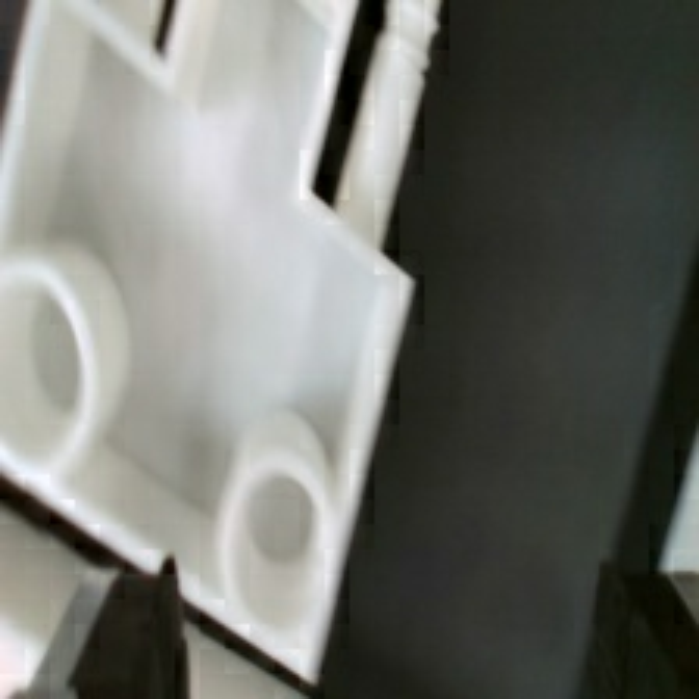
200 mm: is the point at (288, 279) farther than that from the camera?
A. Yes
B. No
B
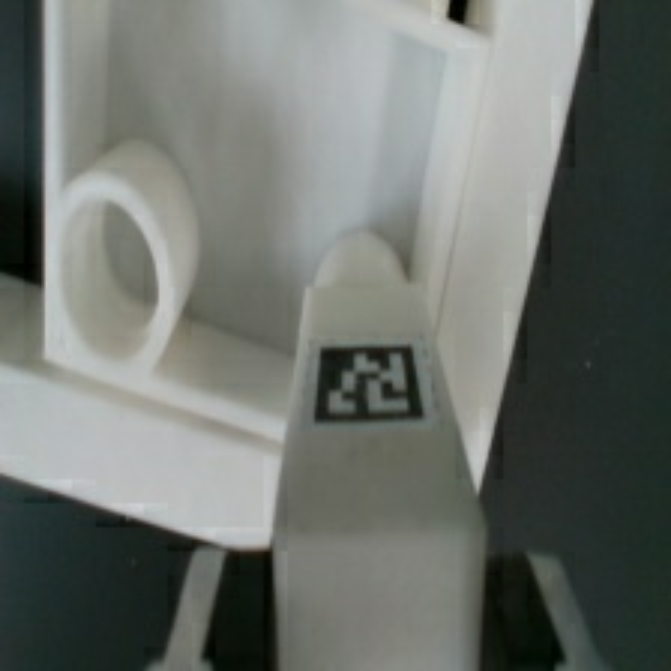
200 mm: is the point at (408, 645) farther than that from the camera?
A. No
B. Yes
A
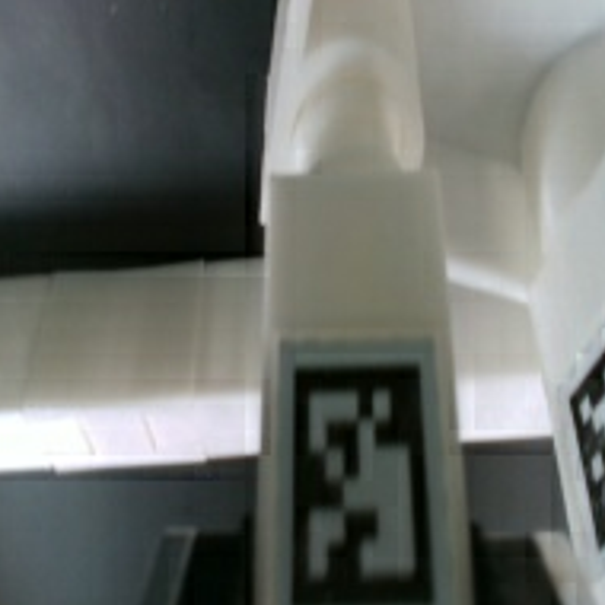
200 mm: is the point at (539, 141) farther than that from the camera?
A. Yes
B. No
B
